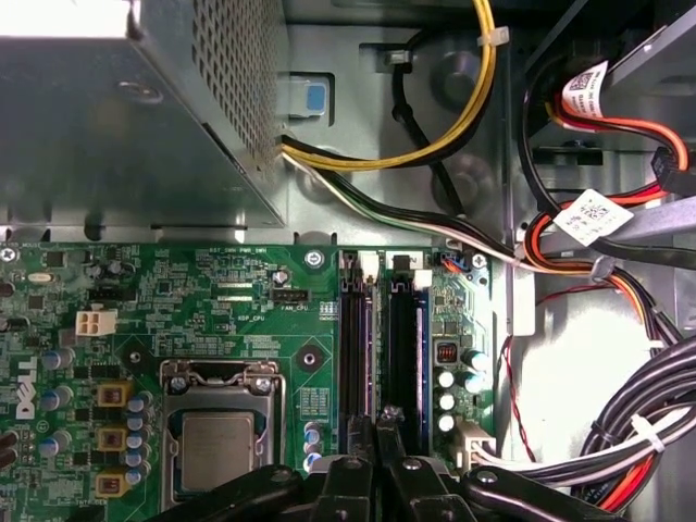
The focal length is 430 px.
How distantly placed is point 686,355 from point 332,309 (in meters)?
0.127

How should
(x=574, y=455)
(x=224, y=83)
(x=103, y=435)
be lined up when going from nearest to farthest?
(x=224, y=83) < (x=103, y=435) < (x=574, y=455)

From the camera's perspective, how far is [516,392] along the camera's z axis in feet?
0.656

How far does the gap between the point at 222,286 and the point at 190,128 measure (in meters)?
0.119

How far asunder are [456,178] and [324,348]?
3.94 inches

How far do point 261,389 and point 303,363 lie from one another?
2.1 cm

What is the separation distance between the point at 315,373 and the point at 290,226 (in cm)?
6.7

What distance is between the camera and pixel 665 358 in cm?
14.1

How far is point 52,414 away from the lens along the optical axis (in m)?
0.183

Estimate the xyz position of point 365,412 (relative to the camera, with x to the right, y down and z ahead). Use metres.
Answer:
(0.008, 0.059, 0.173)

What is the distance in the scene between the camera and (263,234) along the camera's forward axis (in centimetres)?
19.6

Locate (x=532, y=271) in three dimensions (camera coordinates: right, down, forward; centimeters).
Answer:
(8.5, 0.2, 19.7)

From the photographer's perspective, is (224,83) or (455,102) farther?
(455,102)

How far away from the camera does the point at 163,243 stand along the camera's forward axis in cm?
19.1

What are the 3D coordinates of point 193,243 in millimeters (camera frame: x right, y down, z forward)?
(-68, -11, 191)

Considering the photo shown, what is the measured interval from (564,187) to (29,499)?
0.272 m

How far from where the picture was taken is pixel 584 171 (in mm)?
200

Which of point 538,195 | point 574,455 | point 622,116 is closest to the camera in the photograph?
point 538,195

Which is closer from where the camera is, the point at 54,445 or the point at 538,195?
the point at 538,195

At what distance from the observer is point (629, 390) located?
0.477 ft

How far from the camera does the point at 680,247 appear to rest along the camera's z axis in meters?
0.130

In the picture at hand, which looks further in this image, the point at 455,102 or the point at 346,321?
the point at 455,102

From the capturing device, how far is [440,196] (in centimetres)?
20.3
